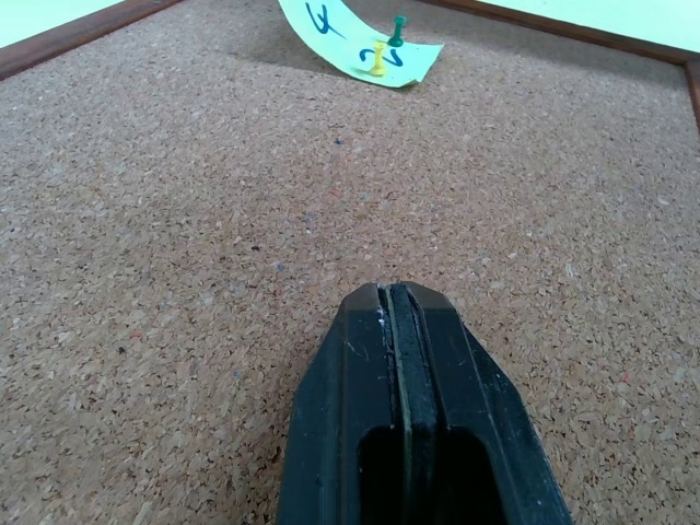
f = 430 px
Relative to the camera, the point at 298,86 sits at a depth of 17.9cm.
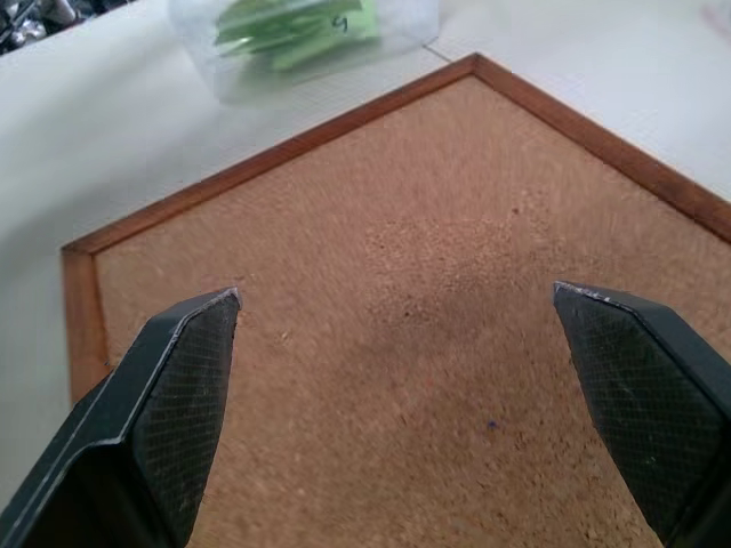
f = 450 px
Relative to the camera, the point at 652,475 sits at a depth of 6.9cm.
